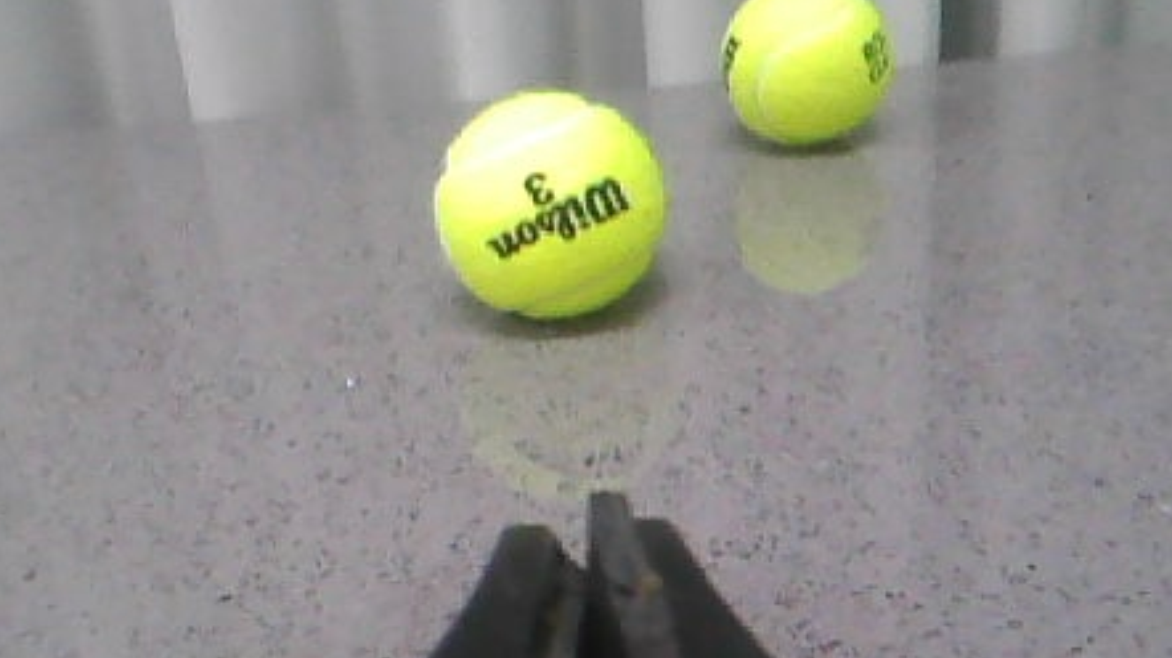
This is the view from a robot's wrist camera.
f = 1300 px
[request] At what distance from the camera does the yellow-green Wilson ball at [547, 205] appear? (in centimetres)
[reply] It's roughly 36.1 centimetres from the lens.
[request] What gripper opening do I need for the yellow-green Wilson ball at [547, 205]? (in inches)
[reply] It measures about 2.6 inches.
